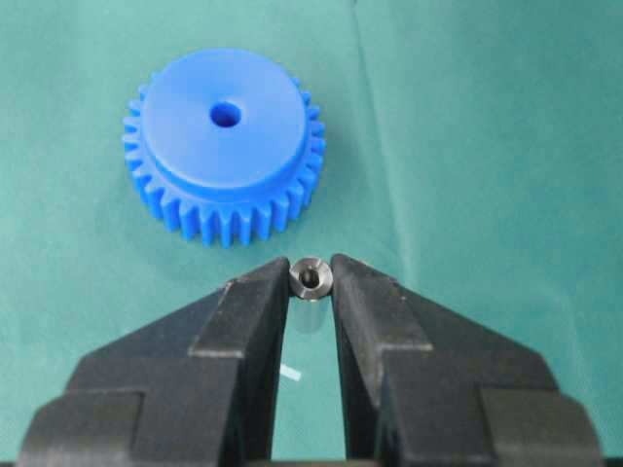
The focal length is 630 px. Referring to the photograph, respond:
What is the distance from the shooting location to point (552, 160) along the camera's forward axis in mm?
320

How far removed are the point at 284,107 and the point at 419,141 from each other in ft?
0.266

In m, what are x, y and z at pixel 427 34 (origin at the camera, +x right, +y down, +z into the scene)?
(0.065, -0.112, 0.339)

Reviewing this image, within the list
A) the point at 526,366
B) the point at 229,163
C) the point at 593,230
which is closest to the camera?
the point at 526,366

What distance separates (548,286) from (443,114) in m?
0.100

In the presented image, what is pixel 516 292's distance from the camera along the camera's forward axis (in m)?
0.294

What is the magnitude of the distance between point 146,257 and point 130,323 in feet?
0.099

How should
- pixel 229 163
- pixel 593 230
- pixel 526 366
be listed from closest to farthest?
pixel 526 366
pixel 229 163
pixel 593 230

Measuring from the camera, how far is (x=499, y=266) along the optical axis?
29.7 centimetres

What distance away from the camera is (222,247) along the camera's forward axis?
0.287 metres

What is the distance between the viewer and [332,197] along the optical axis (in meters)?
0.301

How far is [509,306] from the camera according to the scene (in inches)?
11.44

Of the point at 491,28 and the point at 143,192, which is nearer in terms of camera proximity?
the point at 143,192

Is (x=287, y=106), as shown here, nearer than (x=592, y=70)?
Yes

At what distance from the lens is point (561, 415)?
75mm

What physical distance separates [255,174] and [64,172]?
0.320ft

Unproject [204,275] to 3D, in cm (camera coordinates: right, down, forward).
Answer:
(-4.6, 1.5, 28.1)

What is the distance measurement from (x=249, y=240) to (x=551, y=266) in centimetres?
14.3

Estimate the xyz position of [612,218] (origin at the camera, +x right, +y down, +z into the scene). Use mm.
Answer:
(151, -12, 313)

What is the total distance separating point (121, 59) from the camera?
1.033 feet

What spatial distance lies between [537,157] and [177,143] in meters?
0.181

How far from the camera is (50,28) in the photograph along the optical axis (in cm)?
31.7

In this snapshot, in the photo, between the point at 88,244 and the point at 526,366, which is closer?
the point at 526,366
